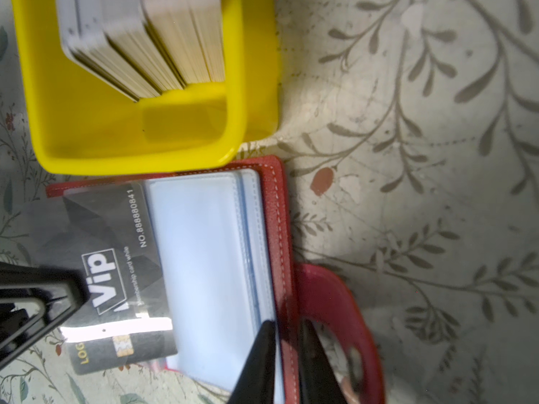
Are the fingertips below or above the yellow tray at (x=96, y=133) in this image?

In the image, the fingertips are below the yellow tray at (x=96, y=133).

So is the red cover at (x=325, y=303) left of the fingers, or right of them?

Going by the photo, right.

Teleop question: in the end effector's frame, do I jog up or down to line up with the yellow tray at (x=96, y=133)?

Move up.

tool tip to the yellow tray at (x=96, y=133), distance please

Around 112 millimetres, I'd say.

